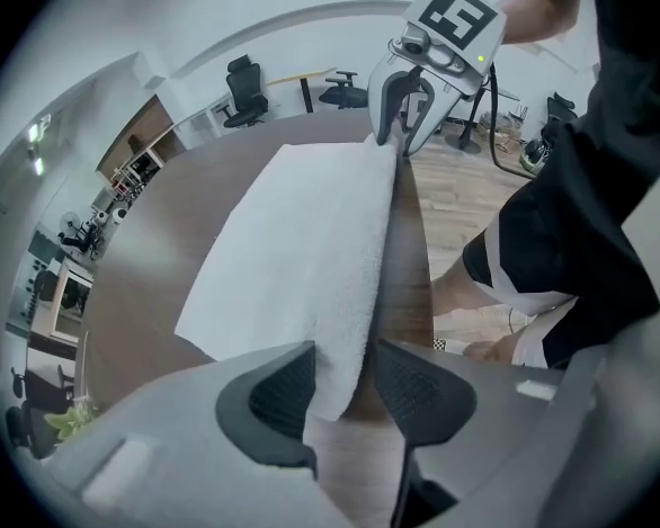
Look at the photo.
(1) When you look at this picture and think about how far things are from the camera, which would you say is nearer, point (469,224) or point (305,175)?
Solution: point (305,175)
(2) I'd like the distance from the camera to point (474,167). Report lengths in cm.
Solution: 117.3 cm
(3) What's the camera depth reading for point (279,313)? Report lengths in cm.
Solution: 12.9 cm
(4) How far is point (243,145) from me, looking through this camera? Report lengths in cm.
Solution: 29.9 cm
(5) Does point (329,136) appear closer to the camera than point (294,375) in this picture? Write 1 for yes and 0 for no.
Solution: 0
